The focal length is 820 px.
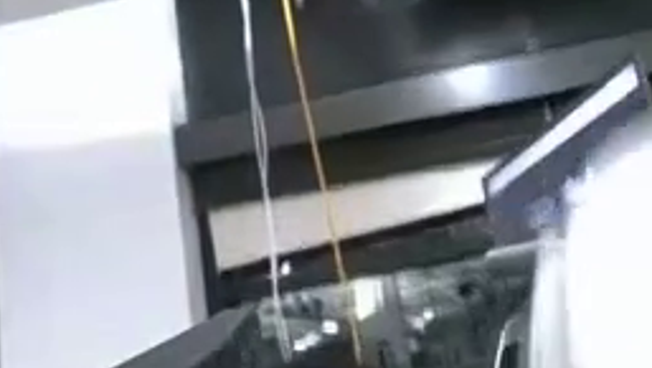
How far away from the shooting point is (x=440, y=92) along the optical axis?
3393mm

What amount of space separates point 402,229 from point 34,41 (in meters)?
1.681

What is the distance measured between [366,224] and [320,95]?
58.6 centimetres

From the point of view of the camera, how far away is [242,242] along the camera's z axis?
3.708 metres

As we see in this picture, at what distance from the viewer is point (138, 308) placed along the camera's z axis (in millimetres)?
3380

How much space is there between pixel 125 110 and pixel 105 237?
1.704 ft

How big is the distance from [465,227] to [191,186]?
4.022 ft

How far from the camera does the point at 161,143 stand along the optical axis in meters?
3.498

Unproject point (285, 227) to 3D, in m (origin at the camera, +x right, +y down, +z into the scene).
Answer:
(-0.159, 0.189, 3.655)

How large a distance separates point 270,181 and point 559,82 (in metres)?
1.326

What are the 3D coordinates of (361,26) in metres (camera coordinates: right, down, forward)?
(0.164, -0.668, 3.519)

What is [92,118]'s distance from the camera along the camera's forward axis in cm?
351.1

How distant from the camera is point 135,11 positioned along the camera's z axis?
3.563m

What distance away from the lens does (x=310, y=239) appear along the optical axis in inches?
142.78

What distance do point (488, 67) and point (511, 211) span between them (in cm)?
207.6

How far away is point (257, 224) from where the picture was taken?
12.112 feet

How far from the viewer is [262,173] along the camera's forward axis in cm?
369.1

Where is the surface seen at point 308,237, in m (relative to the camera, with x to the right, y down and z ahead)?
(-0.060, 0.233, 3.626)
